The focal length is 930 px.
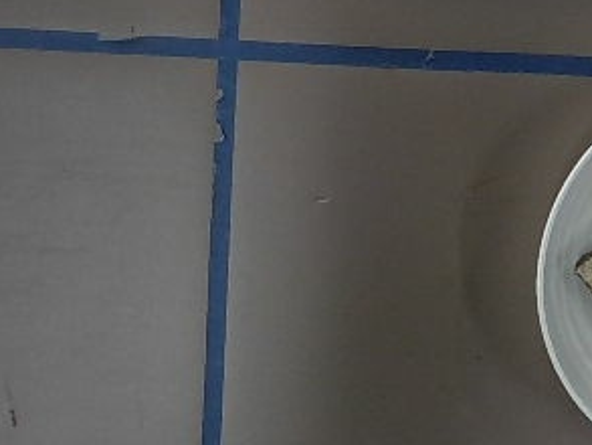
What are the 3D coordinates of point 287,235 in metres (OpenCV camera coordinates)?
(-0.004, 0.007, 0.483)

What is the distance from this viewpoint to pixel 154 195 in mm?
483

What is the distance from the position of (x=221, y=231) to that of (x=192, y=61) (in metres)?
0.088

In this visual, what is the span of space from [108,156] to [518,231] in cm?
21.4

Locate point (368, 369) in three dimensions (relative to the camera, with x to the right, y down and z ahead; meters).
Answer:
(0.038, 0.077, 0.492)

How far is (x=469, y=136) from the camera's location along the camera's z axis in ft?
1.548

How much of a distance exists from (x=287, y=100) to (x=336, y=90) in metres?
0.025

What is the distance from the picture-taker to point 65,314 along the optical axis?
0.494 meters

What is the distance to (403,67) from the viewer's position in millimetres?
469

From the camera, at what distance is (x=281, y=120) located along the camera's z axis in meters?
0.475

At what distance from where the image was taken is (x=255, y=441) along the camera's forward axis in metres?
0.500

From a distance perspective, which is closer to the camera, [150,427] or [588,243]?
[588,243]

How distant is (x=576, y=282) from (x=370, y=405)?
12.5 cm

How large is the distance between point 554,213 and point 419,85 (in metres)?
0.093

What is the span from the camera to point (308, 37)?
1.537 ft

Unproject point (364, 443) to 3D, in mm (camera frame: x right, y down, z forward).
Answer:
(37, 117, 498)

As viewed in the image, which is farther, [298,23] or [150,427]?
[150,427]

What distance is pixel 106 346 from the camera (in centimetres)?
49.6

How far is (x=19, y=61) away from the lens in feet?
1.562

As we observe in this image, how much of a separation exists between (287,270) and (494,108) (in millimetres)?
134
